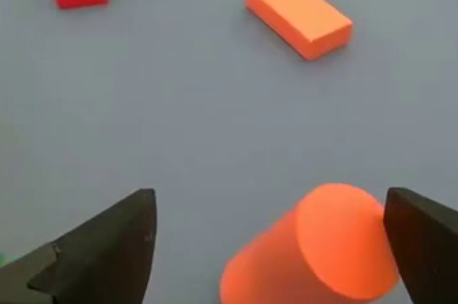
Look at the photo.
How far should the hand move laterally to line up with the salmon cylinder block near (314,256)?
right: 0.9 cm
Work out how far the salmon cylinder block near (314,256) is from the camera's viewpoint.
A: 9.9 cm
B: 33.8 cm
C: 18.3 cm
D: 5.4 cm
A
